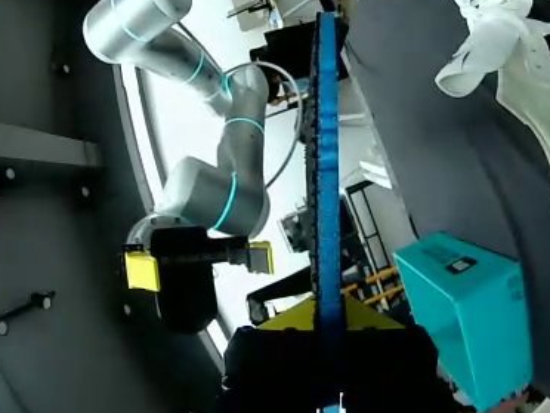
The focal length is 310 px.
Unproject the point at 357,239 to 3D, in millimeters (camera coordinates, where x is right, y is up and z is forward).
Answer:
(755, -310, 2831)

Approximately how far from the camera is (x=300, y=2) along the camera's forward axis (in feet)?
9.512

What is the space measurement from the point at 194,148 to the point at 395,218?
7.797 feet

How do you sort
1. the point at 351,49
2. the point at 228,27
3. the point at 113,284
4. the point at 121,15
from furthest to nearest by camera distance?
the point at 228,27
the point at 113,284
the point at 351,49
the point at 121,15

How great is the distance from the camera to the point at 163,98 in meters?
3.387

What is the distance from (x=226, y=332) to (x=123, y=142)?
8.068ft

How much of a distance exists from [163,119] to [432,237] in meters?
3.371

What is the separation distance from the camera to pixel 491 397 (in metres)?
0.421

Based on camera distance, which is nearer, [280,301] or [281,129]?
[280,301]

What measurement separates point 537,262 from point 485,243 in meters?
0.161

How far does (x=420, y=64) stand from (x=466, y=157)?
0.665ft

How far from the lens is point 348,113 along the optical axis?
3096 mm

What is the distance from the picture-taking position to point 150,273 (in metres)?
0.197

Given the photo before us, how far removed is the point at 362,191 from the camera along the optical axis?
10.718 feet

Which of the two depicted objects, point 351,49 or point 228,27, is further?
point 228,27

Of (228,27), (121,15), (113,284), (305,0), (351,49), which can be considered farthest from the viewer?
(228,27)

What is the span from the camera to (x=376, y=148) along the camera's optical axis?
10.607ft

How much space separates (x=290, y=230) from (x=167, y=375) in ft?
7.424

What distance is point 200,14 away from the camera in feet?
10.671

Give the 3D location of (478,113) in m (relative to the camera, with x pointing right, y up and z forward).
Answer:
(0.308, 0.141, 0.390)

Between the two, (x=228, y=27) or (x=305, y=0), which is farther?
(x=228, y=27)

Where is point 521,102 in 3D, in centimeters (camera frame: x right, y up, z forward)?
(20.6, 8.6, 19.3)

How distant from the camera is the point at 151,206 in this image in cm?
310.1
